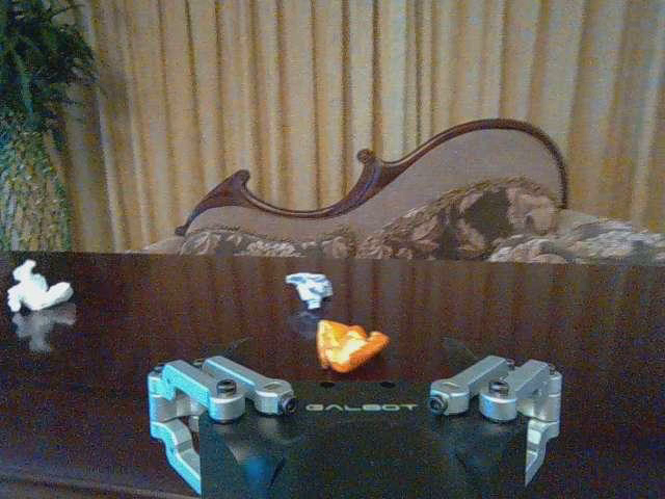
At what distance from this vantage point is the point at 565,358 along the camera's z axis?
0.323 metres

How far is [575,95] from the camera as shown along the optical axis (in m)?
2.007

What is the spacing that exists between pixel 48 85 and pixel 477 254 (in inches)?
78.86

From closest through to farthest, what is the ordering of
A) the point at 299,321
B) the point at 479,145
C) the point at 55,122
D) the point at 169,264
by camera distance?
the point at 299,321
the point at 169,264
the point at 479,145
the point at 55,122

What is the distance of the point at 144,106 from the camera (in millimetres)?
2378

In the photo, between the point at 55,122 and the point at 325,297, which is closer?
the point at 325,297

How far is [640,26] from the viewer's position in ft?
6.249

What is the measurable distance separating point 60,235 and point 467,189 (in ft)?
6.214

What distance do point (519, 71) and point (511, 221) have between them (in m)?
1.088

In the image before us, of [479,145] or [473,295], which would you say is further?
[479,145]

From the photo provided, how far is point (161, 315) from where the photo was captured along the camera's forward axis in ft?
1.376

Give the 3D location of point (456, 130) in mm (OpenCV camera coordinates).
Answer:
(525, -497, 1657)

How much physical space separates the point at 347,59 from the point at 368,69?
4.98 inches

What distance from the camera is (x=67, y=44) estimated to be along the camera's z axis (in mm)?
1793

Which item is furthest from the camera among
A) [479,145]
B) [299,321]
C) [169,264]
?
[479,145]

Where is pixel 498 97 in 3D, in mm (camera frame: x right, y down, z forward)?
(869, -792, 2067)

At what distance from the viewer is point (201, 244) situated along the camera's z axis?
5.318ft

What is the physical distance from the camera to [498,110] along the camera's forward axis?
208.5cm

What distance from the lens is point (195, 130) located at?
2.377 metres

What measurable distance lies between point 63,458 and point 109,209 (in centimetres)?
264.2

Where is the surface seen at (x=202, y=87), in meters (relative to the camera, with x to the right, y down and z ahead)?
(-0.720, -0.936, 2.305)

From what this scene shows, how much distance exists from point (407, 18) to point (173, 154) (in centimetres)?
151.3

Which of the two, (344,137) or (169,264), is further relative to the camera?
(344,137)
